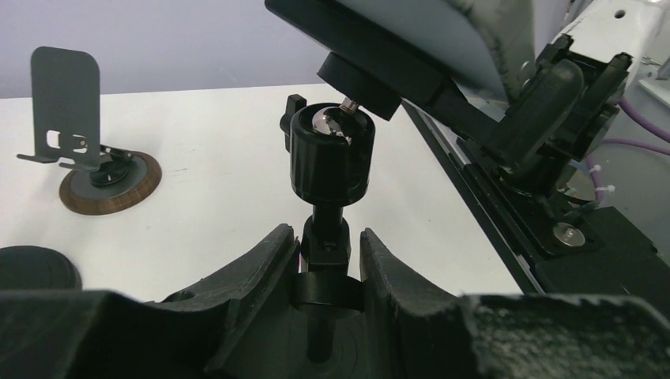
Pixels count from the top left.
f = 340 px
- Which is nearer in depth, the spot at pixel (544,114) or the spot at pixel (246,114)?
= spot at pixel (544,114)
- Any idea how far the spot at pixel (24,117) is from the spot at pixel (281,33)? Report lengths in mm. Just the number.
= 356
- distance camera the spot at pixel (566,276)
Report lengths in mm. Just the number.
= 313
